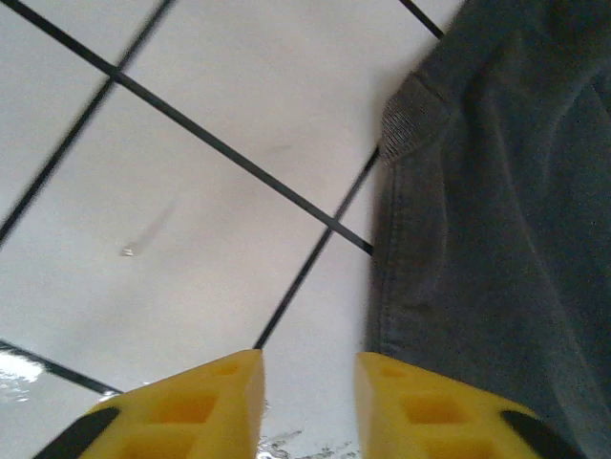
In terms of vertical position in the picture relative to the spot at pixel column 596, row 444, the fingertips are further up.
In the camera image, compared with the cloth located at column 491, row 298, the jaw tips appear lower.
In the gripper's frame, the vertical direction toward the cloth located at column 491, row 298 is down.
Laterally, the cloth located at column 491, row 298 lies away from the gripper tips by 3.6 inches right.
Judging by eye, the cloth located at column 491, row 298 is 7.3 inches from the camera.
